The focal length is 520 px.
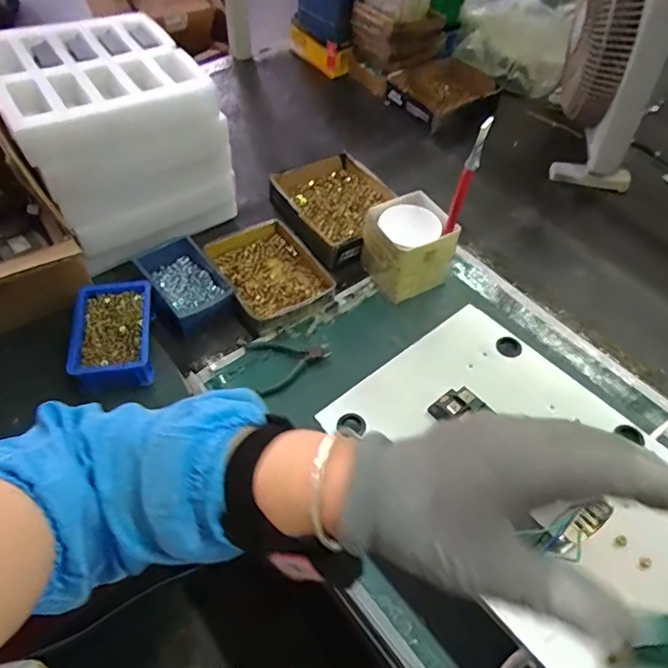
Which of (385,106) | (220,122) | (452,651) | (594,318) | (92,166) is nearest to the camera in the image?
(452,651)

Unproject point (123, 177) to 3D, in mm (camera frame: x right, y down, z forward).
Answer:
(-284, -211, 688)

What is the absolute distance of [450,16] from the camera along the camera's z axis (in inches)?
49.66

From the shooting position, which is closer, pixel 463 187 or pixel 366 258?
pixel 463 187

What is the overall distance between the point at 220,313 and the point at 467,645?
1.619 feet

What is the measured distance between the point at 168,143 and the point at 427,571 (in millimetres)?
641

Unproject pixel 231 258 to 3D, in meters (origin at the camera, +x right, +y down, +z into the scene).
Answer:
(-0.162, -0.119, 0.812)

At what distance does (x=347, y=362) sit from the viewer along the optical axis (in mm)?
740

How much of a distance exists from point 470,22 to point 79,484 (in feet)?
4.110

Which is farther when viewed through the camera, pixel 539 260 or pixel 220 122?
pixel 539 260

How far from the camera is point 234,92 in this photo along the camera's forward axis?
1.179 m

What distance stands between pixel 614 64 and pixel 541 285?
0.403 metres

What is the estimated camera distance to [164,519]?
11.44 inches

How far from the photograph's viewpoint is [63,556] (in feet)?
0.933

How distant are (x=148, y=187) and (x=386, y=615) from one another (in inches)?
24.12

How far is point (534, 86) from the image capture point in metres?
1.214

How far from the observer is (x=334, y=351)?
2.425ft

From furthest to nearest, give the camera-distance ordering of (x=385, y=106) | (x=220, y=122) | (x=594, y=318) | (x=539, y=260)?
(x=385, y=106), (x=539, y=260), (x=594, y=318), (x=220, y=122)

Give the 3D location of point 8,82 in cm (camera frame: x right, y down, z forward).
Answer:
(-40.4, -31.1, 63.2)

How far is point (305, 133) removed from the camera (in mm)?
1053

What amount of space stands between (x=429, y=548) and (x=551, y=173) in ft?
3.214

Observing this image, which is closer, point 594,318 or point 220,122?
point 220,122

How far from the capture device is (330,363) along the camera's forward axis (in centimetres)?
72.7
